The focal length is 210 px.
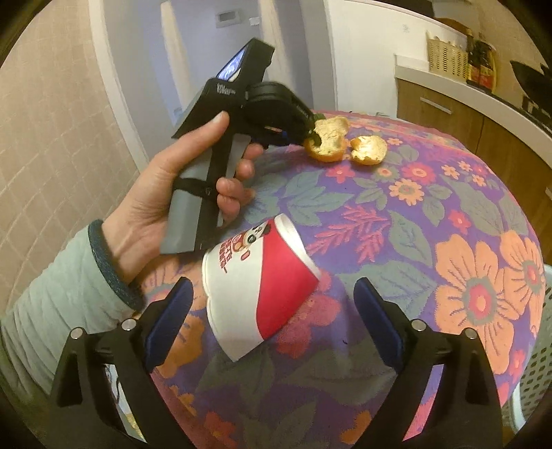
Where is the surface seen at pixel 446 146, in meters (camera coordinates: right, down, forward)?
(0.284, -0.129, 0.247)

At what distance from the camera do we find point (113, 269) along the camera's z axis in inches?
4.95

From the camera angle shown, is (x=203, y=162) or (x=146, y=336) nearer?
(x=146, y=336)

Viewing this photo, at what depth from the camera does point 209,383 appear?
0.102 meters

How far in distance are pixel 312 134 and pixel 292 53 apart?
82.0cm

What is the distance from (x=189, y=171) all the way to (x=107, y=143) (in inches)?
25.69

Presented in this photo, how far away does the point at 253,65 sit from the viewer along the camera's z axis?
15.2cm

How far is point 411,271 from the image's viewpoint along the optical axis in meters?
0.131

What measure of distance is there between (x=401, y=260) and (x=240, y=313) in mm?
122

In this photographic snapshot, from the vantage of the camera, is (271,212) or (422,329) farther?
(271,212)

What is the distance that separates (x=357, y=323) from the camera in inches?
4.59

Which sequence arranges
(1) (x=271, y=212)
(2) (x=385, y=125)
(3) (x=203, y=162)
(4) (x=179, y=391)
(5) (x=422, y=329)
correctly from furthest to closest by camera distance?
(2) (x=385, y=125) → (1) (x=271, y=212) → (3) (x=203, y=162) → (4) (x=179, y=391) → (5) (x=422, y=329)

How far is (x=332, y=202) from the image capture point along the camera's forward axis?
20.1 centimetres

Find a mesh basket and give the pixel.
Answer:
(538, 345)

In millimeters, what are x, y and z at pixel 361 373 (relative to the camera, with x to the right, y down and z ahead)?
(50, 86, 93)

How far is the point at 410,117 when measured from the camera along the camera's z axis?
0.562 m

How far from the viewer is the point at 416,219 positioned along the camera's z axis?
0.540ft

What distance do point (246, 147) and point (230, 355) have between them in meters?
0.165
